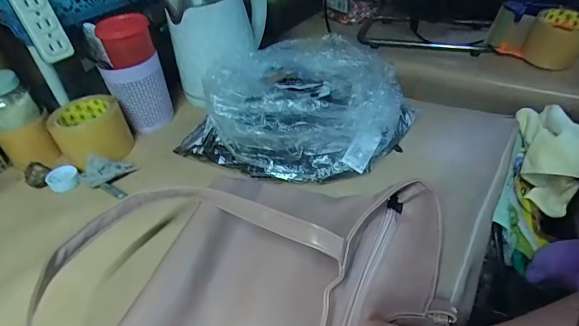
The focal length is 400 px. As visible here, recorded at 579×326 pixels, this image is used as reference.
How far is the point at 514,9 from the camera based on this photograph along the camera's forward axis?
73.2 cm

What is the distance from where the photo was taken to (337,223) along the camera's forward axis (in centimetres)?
46.8

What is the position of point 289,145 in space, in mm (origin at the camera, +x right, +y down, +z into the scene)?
(0, -22, 511)

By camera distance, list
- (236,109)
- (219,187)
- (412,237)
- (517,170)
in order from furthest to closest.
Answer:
(517,170), (236,109), (219,187), (412,237)

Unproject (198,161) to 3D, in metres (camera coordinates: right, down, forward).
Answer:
(-0.132, -0.002, 0.582)

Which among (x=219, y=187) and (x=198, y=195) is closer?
(x=198, y=195)

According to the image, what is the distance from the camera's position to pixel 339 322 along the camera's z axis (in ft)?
1.145

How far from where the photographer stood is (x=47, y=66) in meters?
0.586

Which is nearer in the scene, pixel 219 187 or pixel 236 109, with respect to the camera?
pixel 219 187

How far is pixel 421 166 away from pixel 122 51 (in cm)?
47.1

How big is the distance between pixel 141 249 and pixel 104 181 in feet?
0.519

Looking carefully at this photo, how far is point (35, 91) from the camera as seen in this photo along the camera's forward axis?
0.708m

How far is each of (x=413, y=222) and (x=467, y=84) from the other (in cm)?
46.4

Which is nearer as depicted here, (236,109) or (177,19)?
(236,109)

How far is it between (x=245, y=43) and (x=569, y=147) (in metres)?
0.495

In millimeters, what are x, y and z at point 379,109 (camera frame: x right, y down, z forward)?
(115, -68, 509)

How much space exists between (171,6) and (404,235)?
488 mm

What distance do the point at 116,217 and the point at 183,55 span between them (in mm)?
353

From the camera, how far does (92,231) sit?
378 mm

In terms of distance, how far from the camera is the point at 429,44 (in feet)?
2.744

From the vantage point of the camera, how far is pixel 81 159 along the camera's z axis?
1.952 feet

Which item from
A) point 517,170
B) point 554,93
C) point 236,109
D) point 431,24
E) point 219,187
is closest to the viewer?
point 219,187

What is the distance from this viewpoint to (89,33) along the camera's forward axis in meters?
0.599
